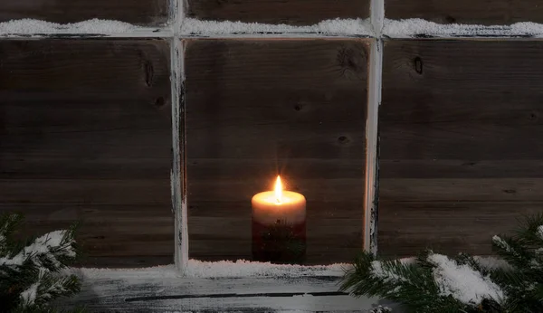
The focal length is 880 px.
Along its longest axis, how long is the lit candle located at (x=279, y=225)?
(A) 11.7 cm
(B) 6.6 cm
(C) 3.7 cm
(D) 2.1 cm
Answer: (A) 11.7 cm
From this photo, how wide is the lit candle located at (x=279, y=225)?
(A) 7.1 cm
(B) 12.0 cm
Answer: (A) 7.1 cm
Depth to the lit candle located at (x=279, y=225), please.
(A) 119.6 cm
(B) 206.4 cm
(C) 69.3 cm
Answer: (A) 119.6 cm
